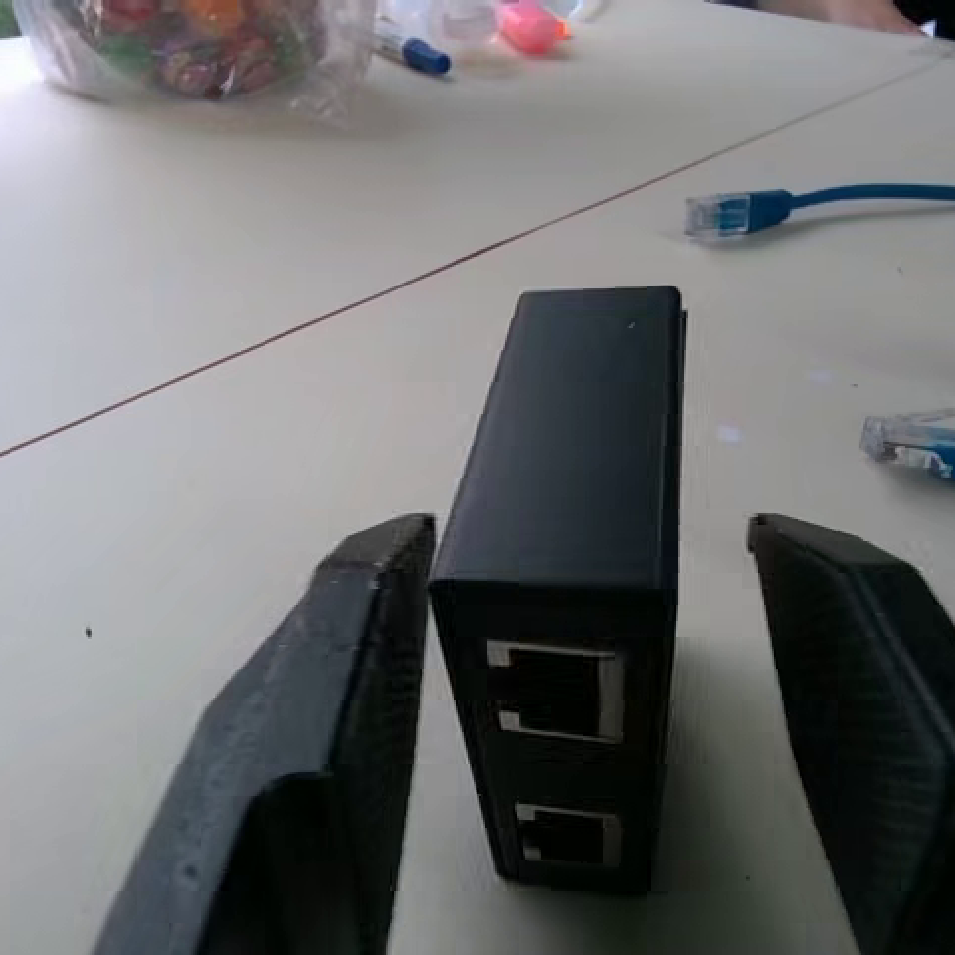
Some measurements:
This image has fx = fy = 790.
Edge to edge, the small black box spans 2.4cm.
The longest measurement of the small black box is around 8.7cm.
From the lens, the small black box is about 7.5cm away.
